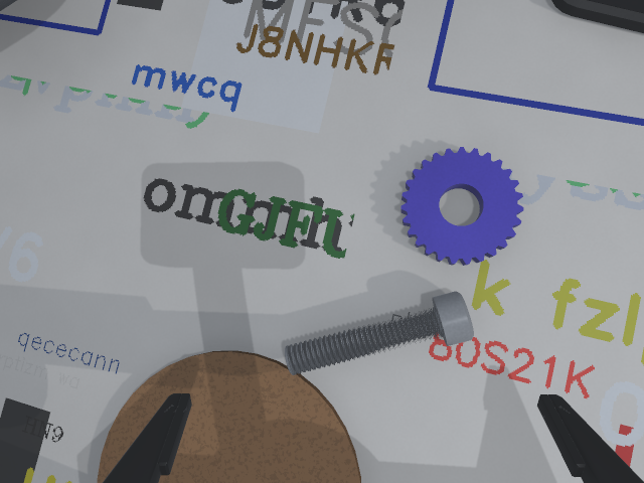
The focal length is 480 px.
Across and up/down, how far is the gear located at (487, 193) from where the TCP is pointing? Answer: right by 41 mm, up by 37 mm
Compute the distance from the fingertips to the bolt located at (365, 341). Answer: about 25 mm
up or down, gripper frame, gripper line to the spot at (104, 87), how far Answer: up by 60 mm
